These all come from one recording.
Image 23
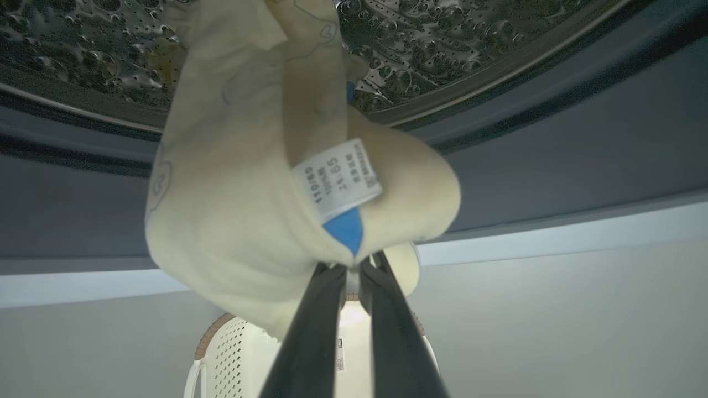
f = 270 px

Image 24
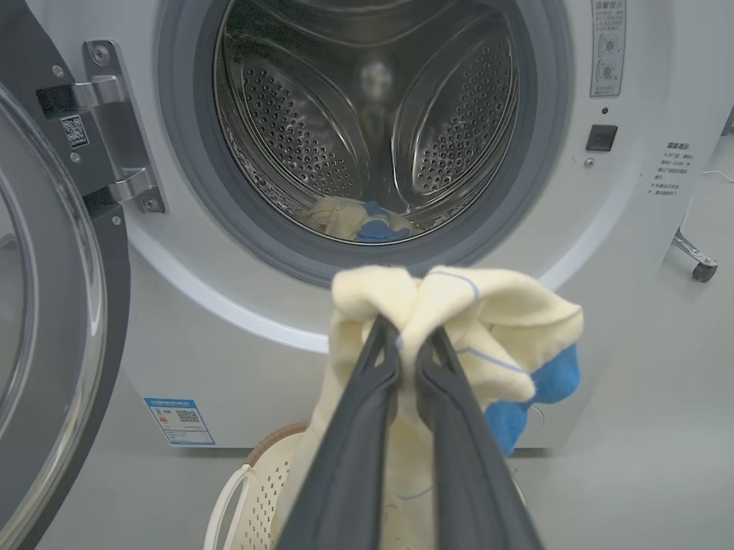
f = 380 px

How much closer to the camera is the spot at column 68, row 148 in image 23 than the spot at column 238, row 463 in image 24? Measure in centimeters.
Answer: 43.1
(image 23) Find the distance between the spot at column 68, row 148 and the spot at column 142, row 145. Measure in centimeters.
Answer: 4.0
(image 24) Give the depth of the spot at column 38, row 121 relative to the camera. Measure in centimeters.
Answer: 24.8
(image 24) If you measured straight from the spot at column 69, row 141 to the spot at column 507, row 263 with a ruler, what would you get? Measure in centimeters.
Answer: 37.7
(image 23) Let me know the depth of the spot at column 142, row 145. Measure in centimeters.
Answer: 19.0
